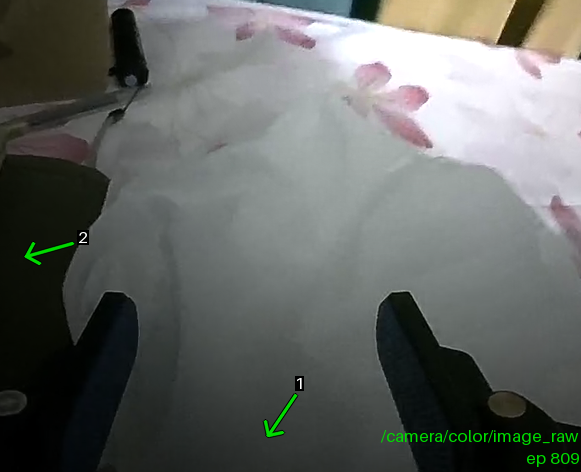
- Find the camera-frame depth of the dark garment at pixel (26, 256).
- 15.6 cm.
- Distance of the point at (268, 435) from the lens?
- 14.6 cm.
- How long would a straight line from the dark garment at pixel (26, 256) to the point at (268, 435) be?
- 9.5 cm.
